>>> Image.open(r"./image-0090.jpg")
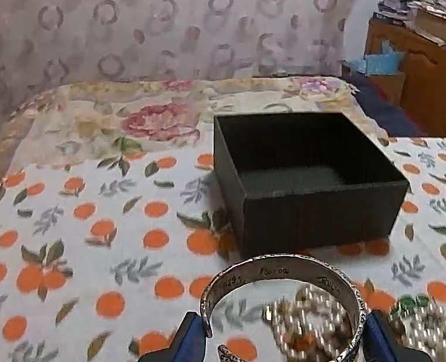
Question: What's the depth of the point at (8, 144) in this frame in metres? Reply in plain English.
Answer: 0.927 m, roughly.

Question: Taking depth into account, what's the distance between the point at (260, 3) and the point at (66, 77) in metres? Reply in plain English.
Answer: My estimate is 1.200 m.

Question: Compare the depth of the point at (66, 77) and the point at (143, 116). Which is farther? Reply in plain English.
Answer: the point at (66, 77)

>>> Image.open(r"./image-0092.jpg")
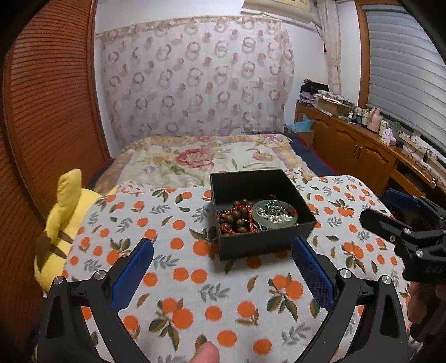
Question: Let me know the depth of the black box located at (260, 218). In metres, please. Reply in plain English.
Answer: Around 0.235 m.

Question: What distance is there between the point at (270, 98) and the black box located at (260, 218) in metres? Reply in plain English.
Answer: It's about 2.056 m.

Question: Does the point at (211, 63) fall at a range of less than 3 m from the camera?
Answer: Yes

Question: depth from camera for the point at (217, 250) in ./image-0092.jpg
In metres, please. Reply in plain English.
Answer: Its depth is about 0.229 m.

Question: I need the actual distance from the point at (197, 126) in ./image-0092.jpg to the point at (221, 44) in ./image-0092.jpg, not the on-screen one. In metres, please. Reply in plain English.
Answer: Close to 1.064 m.

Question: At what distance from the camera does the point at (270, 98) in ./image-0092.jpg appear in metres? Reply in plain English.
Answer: About 1.846 m from the camera.

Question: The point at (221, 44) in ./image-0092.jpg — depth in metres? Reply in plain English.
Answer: Approximately 1.411 m.

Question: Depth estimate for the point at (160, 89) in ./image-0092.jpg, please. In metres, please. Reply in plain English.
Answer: About 1.621 m.

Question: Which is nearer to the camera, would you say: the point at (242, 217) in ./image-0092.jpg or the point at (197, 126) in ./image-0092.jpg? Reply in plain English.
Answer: The point at (242, 217) in ./image-0092.jpg is nearer.

